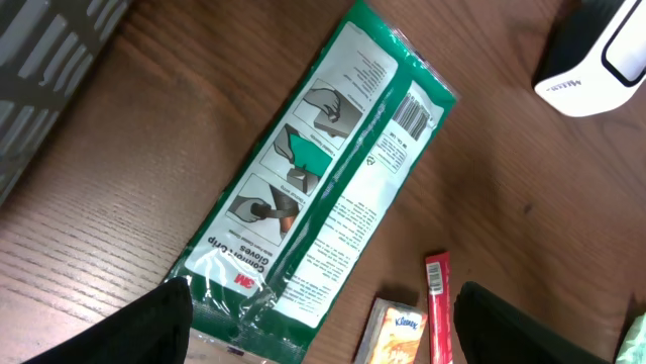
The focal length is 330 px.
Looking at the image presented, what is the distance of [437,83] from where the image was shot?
0.32 m

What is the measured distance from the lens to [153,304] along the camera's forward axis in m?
0.08

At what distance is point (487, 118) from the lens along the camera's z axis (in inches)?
14.21

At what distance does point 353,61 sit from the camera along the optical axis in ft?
0.92

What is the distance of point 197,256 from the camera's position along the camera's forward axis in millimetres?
248

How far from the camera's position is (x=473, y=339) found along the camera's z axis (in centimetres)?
8.5

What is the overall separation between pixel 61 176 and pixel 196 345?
0.16 m

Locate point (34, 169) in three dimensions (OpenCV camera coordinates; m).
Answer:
(-0.193, -0.009, 0.215)

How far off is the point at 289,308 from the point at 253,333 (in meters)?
0.03

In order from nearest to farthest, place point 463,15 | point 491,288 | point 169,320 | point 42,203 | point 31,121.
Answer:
point 169,320
point 31,121
point 42,203
point 463,15
point 491,288

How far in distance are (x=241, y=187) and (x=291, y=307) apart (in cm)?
11.2

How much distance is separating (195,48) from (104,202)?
0.429 ft

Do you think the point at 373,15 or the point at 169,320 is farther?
the point at 373,15

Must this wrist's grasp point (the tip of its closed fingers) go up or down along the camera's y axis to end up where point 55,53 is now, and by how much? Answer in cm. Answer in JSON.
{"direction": "up", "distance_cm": 9.3}

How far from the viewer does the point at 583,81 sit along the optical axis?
34.4 centimetres

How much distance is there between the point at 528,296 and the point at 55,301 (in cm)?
48.5

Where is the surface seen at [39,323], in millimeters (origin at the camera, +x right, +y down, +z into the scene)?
(-196, 96, 223)

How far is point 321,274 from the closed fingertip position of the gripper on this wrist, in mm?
197

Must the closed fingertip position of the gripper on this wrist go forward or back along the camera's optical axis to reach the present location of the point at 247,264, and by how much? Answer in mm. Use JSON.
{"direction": "forward", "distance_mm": 165}

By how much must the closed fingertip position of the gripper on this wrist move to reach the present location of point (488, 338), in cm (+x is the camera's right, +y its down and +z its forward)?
(4.0, 0.3, -1.7)

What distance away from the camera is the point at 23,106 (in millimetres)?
149

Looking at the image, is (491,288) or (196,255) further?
(491,288)

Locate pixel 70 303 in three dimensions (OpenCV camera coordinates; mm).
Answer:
(-180, 85, 228)

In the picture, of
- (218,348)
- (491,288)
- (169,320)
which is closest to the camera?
(169,320)

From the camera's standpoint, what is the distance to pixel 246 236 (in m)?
0.26

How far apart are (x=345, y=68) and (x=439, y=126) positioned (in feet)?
0.38

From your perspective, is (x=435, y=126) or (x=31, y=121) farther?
(x=435, y=126)
